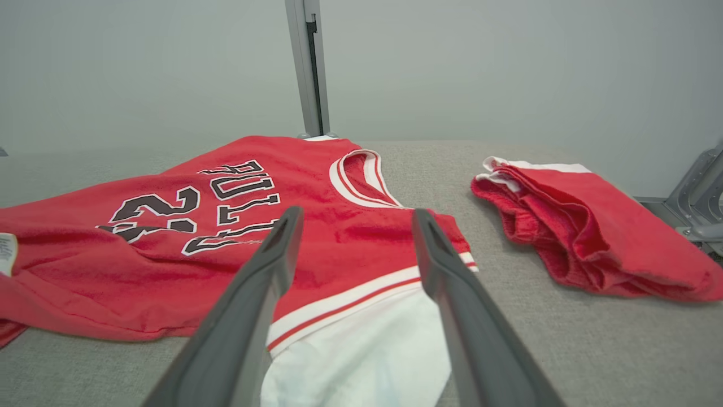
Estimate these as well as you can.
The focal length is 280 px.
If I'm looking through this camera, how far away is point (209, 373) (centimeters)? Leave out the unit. 5.4
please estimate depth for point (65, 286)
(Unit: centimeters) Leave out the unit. 18.3
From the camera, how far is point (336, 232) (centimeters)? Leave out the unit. 24.0
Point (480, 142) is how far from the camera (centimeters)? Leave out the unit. 41.5
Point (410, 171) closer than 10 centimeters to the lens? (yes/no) No
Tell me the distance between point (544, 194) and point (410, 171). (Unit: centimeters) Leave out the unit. 15.0
